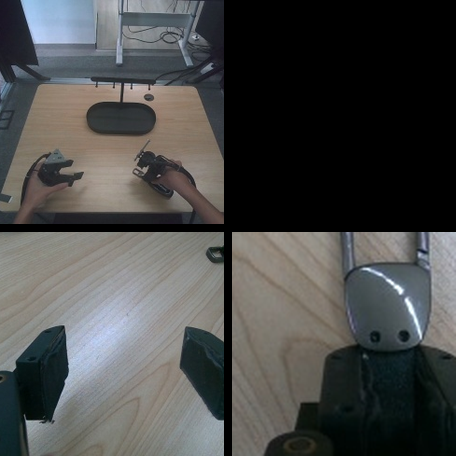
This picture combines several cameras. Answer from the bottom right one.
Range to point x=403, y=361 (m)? 0.088 meters
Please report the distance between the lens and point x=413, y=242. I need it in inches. 4.1 inches
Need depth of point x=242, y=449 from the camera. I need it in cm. 11.3 centimeters
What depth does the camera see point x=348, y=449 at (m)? 0.073 meters
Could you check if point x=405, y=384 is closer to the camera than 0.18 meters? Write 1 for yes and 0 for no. 1
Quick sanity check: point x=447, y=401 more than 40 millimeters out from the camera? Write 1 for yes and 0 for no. 1
